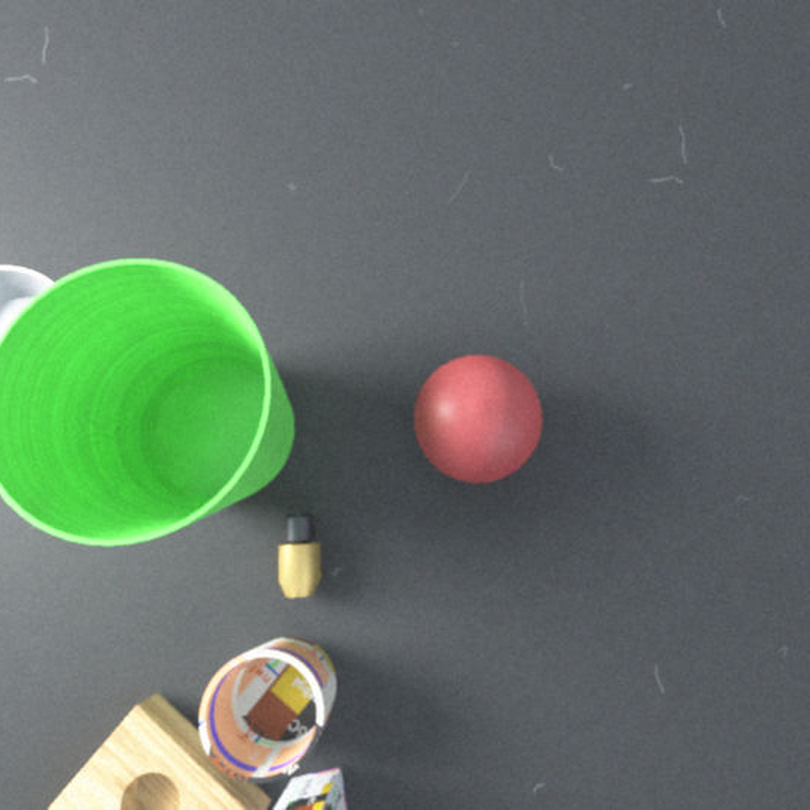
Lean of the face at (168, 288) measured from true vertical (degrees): 9
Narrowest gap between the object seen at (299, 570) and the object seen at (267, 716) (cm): 2
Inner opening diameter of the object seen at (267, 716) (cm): 4
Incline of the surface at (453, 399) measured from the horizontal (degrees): 24
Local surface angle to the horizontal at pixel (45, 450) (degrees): 80
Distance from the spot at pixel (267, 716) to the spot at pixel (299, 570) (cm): 6
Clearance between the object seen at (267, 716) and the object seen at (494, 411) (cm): 9
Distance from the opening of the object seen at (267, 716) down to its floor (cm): 3
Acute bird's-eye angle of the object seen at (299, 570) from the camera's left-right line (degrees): 88
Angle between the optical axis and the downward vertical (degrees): 12
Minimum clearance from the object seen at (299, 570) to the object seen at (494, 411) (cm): 6
